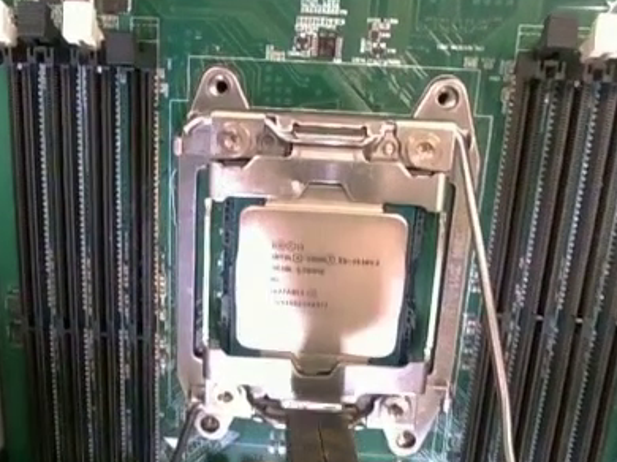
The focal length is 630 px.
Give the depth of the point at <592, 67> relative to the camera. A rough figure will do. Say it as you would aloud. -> one hundred forty-two millimetres
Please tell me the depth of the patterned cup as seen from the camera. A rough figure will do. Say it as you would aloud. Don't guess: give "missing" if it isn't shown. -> missing
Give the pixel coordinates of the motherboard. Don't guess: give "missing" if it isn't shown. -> <393, 13>
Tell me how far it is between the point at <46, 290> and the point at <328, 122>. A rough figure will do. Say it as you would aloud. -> ninety millimetres
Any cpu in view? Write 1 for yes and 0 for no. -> 1
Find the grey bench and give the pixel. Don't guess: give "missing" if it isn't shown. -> missing
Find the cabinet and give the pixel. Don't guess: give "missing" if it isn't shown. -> missing
